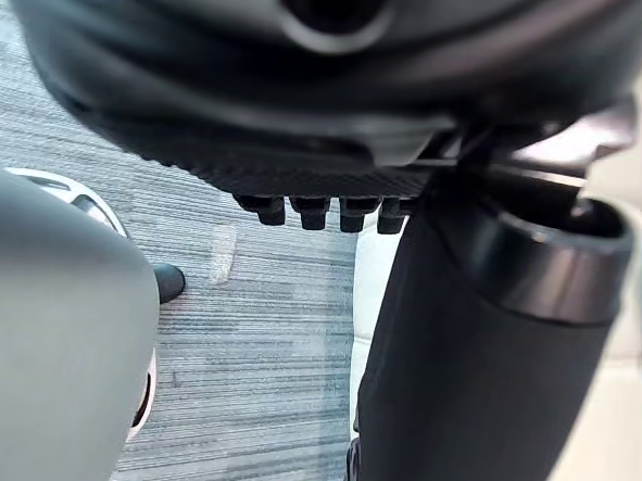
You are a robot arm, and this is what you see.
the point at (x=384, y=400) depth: 0.057 meters.
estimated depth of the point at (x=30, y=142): 0.521 meters.
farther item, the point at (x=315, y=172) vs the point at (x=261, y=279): The point at (x=261, y=279).
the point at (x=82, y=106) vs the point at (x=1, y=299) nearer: The point at (x=82, y=106).
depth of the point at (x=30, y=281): 0.149 meters.
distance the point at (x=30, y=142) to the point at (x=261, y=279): 0.402 meters.
